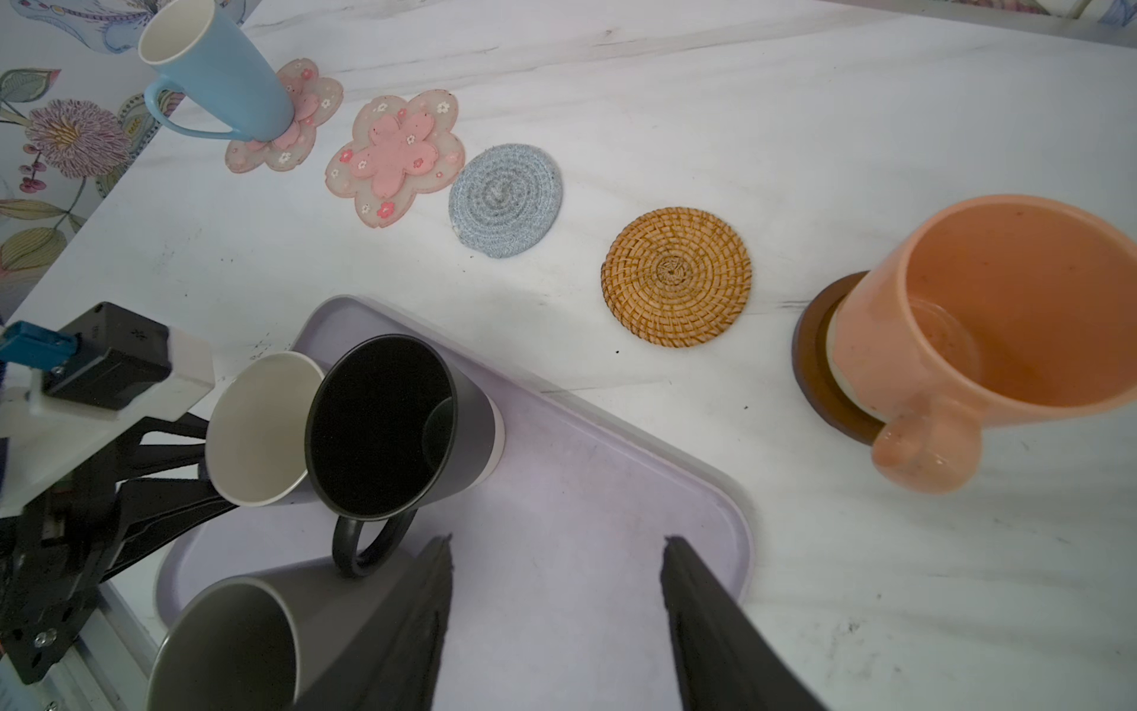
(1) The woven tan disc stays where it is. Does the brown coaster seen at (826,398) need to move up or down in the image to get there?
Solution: Up
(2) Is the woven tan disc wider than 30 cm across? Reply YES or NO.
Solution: NO
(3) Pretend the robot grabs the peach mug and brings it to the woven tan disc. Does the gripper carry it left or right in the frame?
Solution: Left
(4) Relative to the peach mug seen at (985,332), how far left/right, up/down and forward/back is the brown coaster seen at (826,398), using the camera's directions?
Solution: 7 cm to the left / 4 cm down / 3 cm forward
